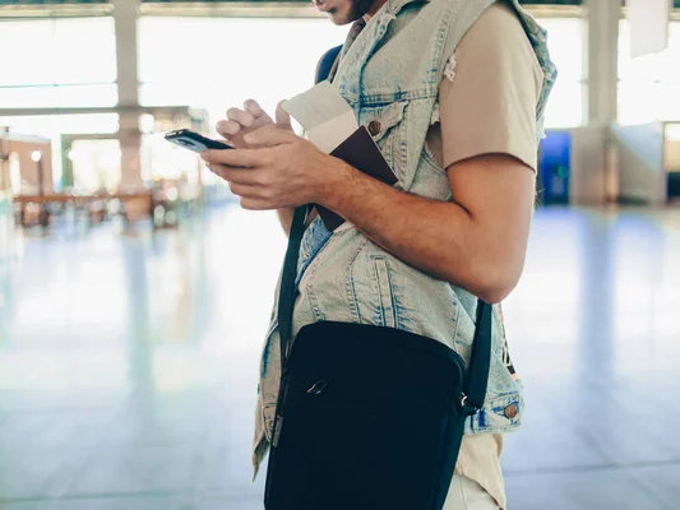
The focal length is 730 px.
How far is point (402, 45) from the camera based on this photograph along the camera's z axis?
43.0 inches

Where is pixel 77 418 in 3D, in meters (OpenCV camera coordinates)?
(-1.43, 0.89, 4.02)

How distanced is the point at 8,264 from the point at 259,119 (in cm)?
1143

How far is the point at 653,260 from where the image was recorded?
10.0 m

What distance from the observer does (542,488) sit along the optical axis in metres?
3.01

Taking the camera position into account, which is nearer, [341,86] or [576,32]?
[341,86]

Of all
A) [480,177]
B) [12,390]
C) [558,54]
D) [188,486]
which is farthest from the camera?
[558,54]

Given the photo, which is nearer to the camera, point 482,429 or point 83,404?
point 482,429

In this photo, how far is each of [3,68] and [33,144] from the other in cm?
1373

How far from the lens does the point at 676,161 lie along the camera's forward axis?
93.8ft

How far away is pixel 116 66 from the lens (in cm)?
2848

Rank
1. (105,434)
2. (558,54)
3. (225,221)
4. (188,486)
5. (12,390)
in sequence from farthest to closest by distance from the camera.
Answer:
(558,54)
(225,221)
(12,390)
(105,434)
(188,486)

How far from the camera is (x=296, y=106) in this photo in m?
1.09

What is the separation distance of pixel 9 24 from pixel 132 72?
4777 millimetres

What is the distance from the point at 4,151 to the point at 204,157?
510 inches

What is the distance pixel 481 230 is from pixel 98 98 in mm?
30311

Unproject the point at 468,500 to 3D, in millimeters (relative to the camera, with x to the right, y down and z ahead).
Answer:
(208, 397, 1180)

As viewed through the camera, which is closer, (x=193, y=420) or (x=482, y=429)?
(x=482, y=429)

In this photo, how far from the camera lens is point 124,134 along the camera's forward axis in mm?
23825

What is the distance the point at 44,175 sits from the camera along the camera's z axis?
1960 cm

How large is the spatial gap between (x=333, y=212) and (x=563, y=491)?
2.33 m

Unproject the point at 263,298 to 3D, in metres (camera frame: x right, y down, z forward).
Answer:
(-0.80, 0.46, 7.67)

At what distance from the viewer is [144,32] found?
2868cm
